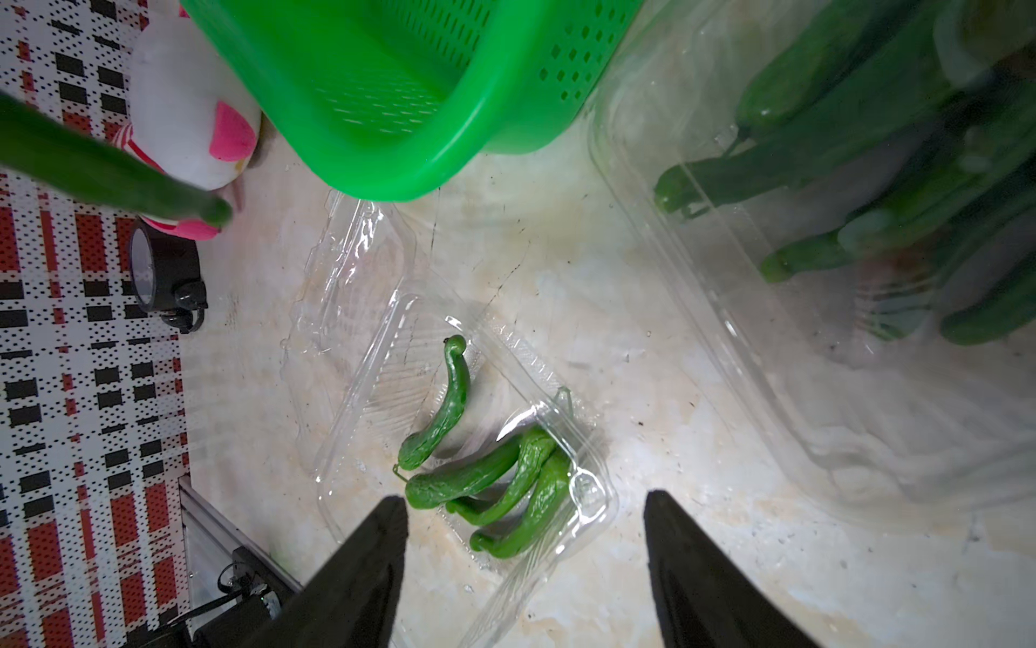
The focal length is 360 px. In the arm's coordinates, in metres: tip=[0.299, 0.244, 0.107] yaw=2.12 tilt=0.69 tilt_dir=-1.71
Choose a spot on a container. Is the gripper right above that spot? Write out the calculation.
Container: at (893, 414)
Spot straight below the gripper: (630, 422)
Gap right in the picture ~ 0.092 m
Gap up in the picture ~ 0.019 m
Picture right, in the arm's axes = (cos(yaw), sin(yaw)) = (cos(2.12), sin(2.12)) = (-0.522, 0.853)
Picture up, in the arm's axes = (-sin(yaw), cos(yaw)) = (-0.853, -0.522)
Move = gap right * picture right + gap up * picture up = 0.092 * (-0.522, 0.853) + 0.019 * (-0.853, -0.522) = (-0.064, 0.069) m
Target = tip + move = (0.299, 0.244) + (-0.064, 0.069) = (0.235, 0.313) m
Distance to move = sqrt((-0.064)**2 + 0.069**2) = 0.094 m
Lined up (within 0.02 m)? 0.094 >= 0.02, so no
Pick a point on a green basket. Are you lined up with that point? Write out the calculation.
Green basket: at (394, 86)
Spot straight below the gripper: (630, 422)
Gap right in the picture ~ -0.109 m
Gap up in the picture ~ 0.157 m
Picture right, in the arm's axes = (cos(yaw), sin(yaw)) = (cos(2.12), sin(2.12)) = (-0.522, 0.853)
Picture up, in the arm's axes = (-sin(yaw), cos(yaw)) = (-0.853, -0.522)
Move = gap right * picture right + gap up * picture up = -0.109 * (-0.522, 0.853) + 0.157 * (-0.853, -0.522) = (-0.077, -0.175) m
Target = tip + move = (0.299, 0.244) + (-0.077, -0.175) = (0.222, 0.069) m
Distance to move = sqrt((-0.077)**2 + (-0.175)**2) = 0.191 m
Lined up (within 0.02 m)? 0.191 >= 0.02, so no
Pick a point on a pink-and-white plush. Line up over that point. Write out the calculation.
Pink-and-white plush: at (192, 129)
Spot straight below the gripper: (630, 422)
Gap right in the picture ~ -0.321 m
Gap up in the picture ~ 0.177 m
Picture right, in the arm's axes = (cos(yaw), sin(yaw)) = (cos(2.12), sin(2.12)) = (-0.522, 0.853)
Picture up, in the arm's axes = (-sin(yaw), cos(yaw)) = (-0.853, -0.522)
Move = gap right * picture right + gap up * picture up = -0.321 * (-0.522, 0.853) + 0.177 * (-0.853, -0.522) = (0.017, -0.366) m
Target = tip + move = (0.299, 0.244) + (0.017, -0.366) = (0.316, -0.122) m
Distance to move = sqrt(0.017**2 + (-0.366)**2) = 0.366 m
Lined up before the move (within 0.02 m)? 0.366 >= 0.02, so no
